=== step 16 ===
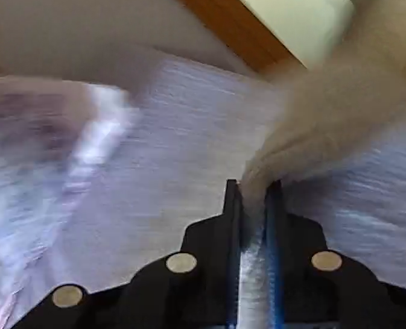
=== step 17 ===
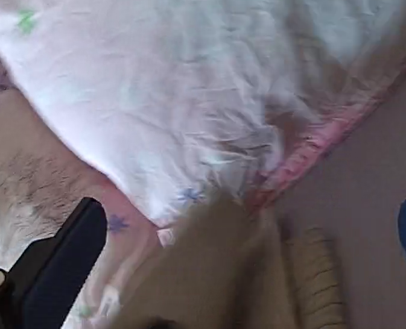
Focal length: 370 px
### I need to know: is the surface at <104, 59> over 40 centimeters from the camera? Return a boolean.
false

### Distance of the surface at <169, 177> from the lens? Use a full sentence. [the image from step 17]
From where the picture was taken, the surface at <169, 177> is about 29 centimeters away.

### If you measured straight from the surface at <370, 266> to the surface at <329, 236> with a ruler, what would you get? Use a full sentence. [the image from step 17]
distance from the surface at <370, 266> to the surface at <329, 236> is roughly 4 centimeters

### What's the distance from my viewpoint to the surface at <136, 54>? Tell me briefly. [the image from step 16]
The camera depth at the surface at <136, 54> is 31 centimeters.

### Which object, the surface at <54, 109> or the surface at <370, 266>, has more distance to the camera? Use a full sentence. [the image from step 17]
Between the surface at <54, 109> and the surface at <370, 266>, the object deeper in the scene is the surface at <54, 109>.

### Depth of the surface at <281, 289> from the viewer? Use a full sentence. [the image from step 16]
The surface at <281, 289> has a depth from the camera of 8 centimeters.

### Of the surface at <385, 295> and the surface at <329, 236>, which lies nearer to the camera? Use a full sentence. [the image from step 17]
Comparing the surface at <385, 295> with the surface at <329, 236>, the nearer to the camera is the surface at <385, 295>.

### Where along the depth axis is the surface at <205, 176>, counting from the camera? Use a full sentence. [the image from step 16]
The photo places the surface at <205, 176> at a depth of 19 centimeters.

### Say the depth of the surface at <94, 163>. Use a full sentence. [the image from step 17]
The estimated depth of the surface at <94, 163> from the camera is 31 centimeters.

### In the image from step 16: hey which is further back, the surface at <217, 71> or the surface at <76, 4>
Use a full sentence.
Ranking the surface at <217, 71> and the surface at <76, 4> by depth, the farther comes out as the surface at <76, 4>.

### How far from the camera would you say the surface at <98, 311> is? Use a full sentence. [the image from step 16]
The surface at <98, 311> has a depth from the camera of 8 centimeters.

